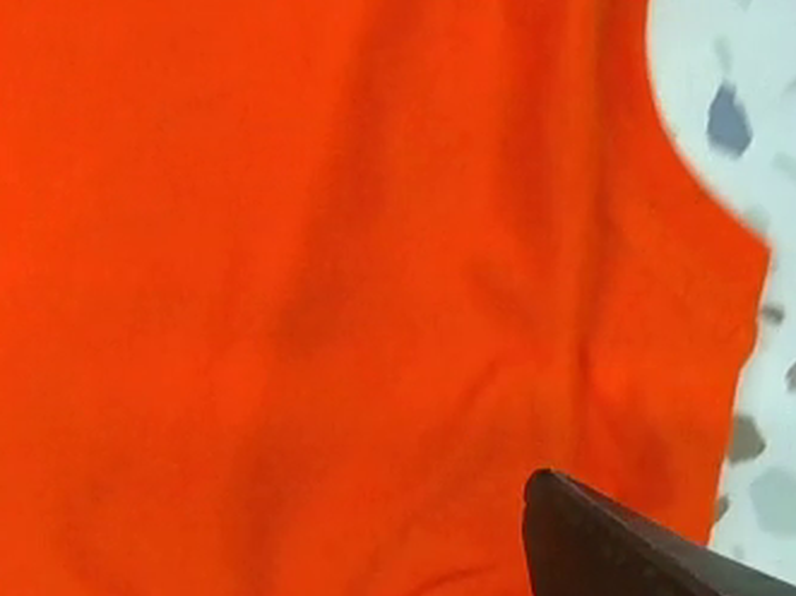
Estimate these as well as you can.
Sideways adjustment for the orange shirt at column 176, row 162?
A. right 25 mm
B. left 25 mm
B. left 25 mm
